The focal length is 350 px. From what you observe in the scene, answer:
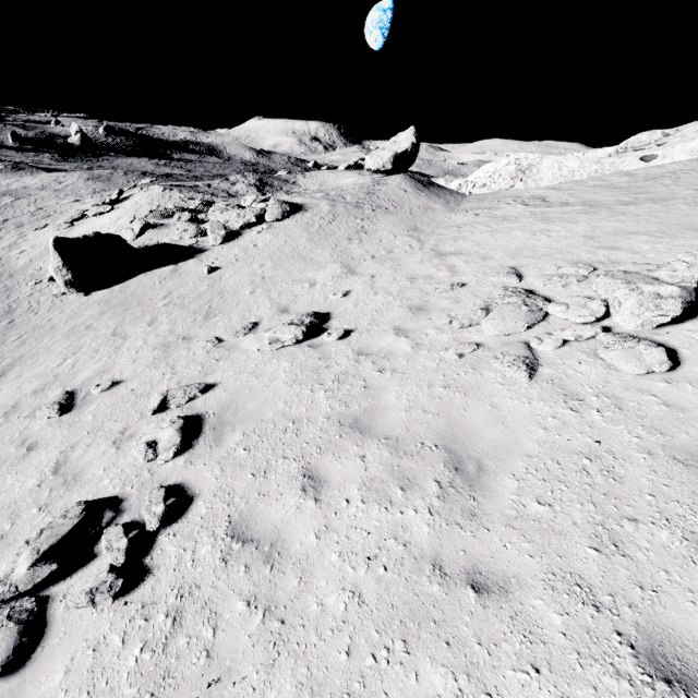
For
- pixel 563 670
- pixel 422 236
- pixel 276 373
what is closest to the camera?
pixel 563 670

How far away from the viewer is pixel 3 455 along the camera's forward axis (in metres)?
7.02

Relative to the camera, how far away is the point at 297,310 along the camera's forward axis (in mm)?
10281

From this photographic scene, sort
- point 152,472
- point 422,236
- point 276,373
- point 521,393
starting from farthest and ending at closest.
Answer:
point 422,236
point 276,373
point 152,472
point 521,393

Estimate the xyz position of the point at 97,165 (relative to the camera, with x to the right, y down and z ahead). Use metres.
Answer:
(-44.70, -32.68, 62.06)

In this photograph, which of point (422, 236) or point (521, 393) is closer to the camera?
point (521, 393)

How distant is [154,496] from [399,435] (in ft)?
12.2

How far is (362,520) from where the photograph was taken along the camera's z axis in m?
4.24

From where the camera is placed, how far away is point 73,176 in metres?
38.9

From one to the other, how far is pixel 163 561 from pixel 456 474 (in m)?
3.86

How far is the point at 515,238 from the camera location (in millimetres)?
11562

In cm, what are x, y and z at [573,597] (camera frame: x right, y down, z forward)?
(201, 223, 313)

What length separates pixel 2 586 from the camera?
4.25m

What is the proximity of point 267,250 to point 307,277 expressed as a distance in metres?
4.14

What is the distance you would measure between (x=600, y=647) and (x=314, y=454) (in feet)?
12.0

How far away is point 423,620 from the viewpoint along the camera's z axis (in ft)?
10.7

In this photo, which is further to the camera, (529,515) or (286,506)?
(286,506)

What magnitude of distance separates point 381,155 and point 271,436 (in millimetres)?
25687

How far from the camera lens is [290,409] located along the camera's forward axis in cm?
642

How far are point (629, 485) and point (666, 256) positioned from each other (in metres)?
6.80

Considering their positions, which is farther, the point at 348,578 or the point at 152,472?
the point at 152,472

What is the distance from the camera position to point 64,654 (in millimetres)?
3713

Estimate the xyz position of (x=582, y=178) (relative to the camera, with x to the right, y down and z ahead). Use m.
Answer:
(12.83, -9.36, 19.14)
